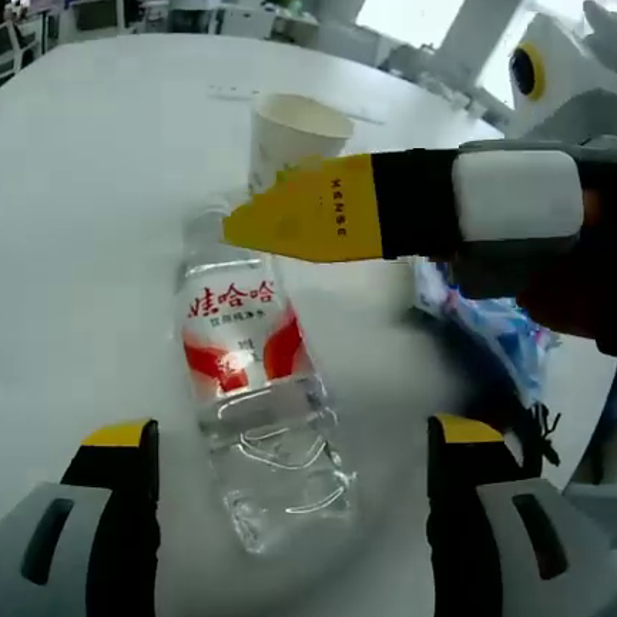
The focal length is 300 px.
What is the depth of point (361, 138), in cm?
36.4
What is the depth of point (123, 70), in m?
0.36
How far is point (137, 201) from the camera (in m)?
0.20
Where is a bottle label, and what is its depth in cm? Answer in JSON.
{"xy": [240, 331], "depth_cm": 10.5}
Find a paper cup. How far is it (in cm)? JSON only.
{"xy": [308, 120], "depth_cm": 19.9}
